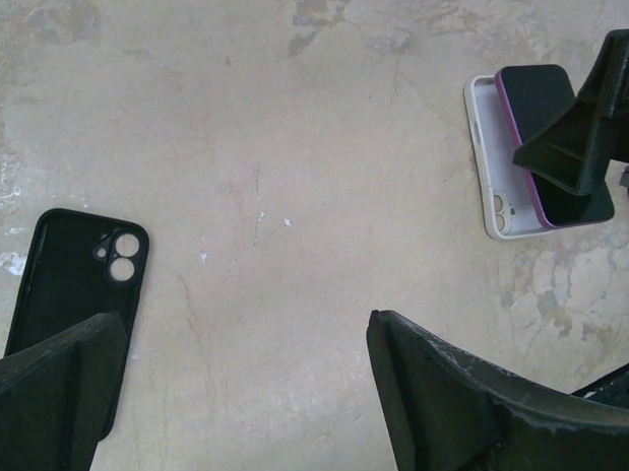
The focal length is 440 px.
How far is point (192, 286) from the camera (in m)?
0.322
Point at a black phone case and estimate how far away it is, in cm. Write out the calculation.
Position in the image: (70, 290)
Endpoints: (22, 279), (137, 303)
Size in pixels = sqrt((137 - 22)^2 + (303 - 279)^2) = 117 px
Physical size: about 7.7 cm
Depth = focal length * physical size / size in pixels = 440 * 7.7 / 117 = 29.0 cm
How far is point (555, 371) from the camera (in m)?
0.400
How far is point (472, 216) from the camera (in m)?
0.391
